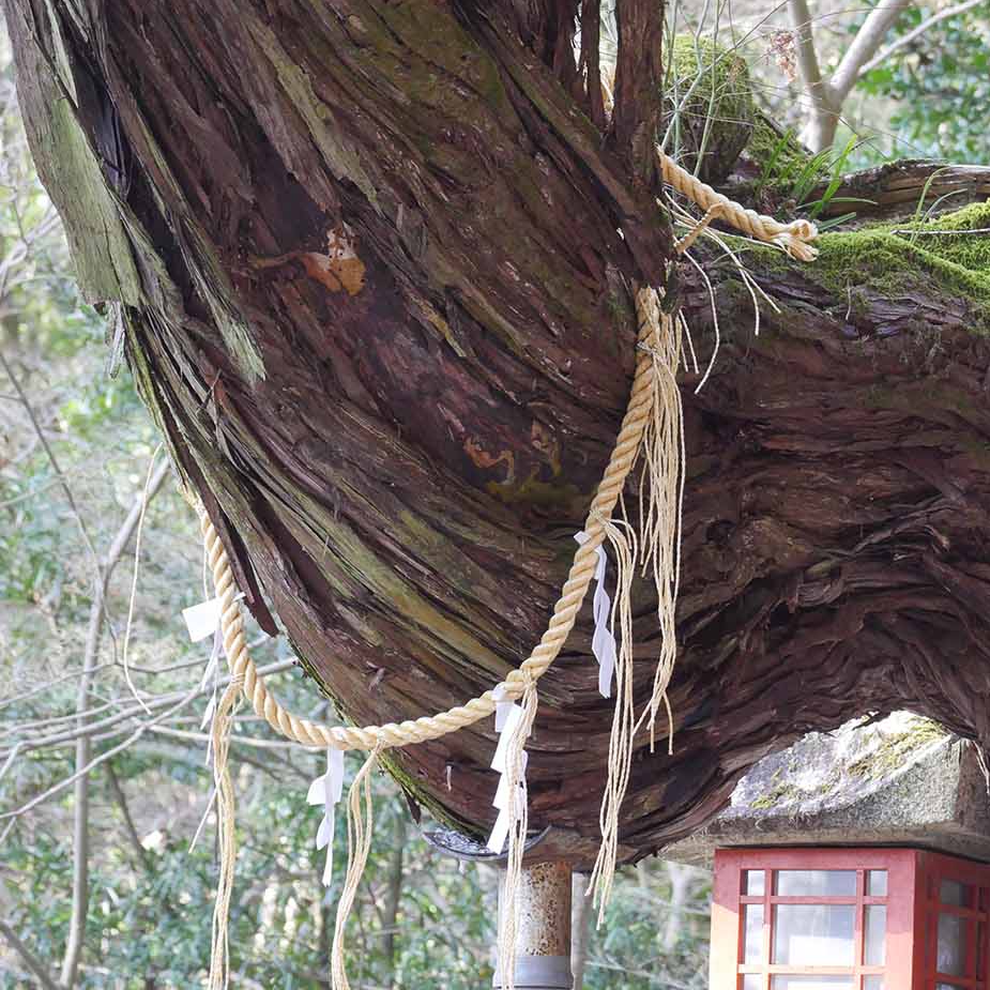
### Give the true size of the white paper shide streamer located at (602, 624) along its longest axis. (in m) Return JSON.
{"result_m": 0.21}

